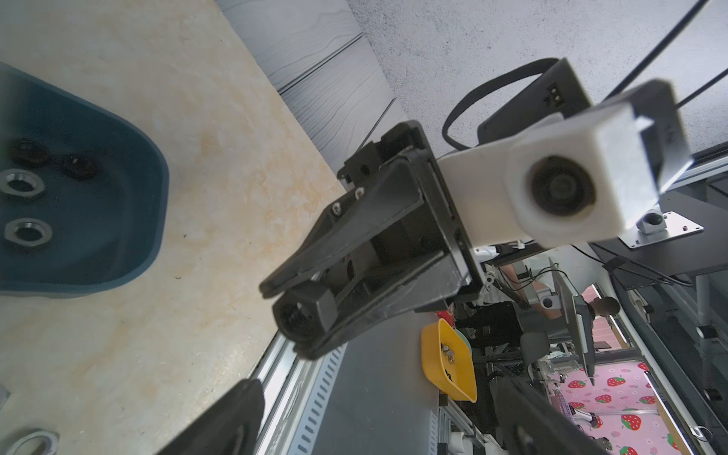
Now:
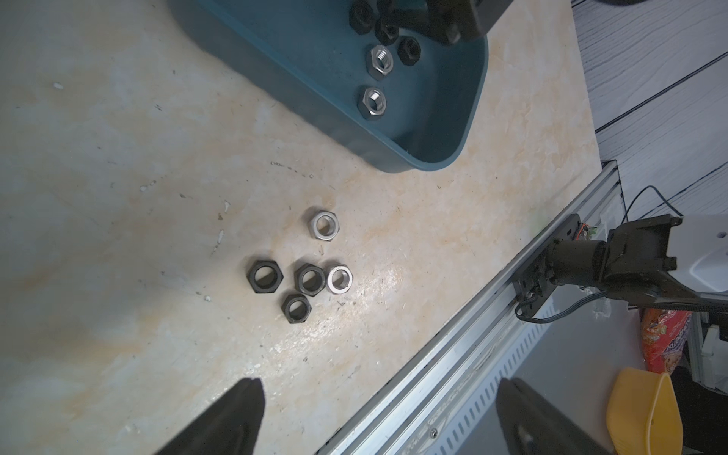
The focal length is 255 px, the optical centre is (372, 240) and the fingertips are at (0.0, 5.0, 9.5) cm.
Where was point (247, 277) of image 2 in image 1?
out of view
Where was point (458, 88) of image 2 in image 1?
[149, 192]
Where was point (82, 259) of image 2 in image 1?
out of view
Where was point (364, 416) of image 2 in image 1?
out of view
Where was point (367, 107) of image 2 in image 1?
[17, 242]
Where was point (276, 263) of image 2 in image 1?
out of view
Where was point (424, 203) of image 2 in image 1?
[162, 300]
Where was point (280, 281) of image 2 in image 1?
out of view
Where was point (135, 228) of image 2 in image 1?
out of view
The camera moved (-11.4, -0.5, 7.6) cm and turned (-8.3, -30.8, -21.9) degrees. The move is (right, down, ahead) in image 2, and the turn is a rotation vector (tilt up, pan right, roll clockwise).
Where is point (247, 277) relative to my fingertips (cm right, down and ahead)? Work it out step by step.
Same point in image 1: out of view, so can't triangulate
Depth ≈ 19.2 cm
Right of the camera ≈ -9.4 cm
Down from the camera ≈ 2.6 cm
From the fingertips = (right, down, depth) - fingertips = (-9.4, 2.6, 19.2) - (0.0, 5.0, 9.5) = (-9.4, -2.4, 9.7) cm
Would the fingertips close on that exact spot? no
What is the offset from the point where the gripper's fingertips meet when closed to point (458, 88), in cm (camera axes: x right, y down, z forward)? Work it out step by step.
Same point in image 1: (149, 192)
Lens distortion: small
With the camera's turn undone = (149, 192) rotated by (8.3, 30.8, 21.9) degrees = (349, 125)
Shift in x = 349 - 458 = -109 px
Pixels from centre = 349 - 372 = -23 px
Depth = (focal length * move right - pixels from centre * move ahead) / shift = (255 * (-11.4) - (-23) * 7.6) / (-109) = (-2907 - (-174.8)) / (-109) = -2732.2 / (-109) = 25.1 cm
Right of the camera ≈ 8.5 cm
Down from the camera ≈ -14.1 cm
From the fingertips = (right, down, depth) - fingertips = (8.5, -14.1, 25.1) - (0.0, 5.0, 9.5) = (8.5, -19.1, 15.6) cm
Would the fingertips close on that exact spot? no
